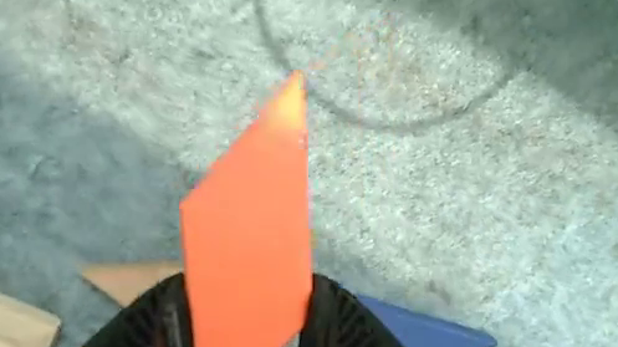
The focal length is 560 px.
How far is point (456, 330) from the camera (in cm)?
19.9
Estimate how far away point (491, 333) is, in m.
0.209
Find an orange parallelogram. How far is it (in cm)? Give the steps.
Position in the image: (246, 251)
Edge pixels: (182, 251), (311, 247)
Size in the image = √((311 - 182)² + (251 - 247)²) = 129 px
True size ≈ 2.7 cm
Distance from the camera = focal length × true size / size in the image = 560 × 2.7 / 129 = 11.7 cm
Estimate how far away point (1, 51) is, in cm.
17.4
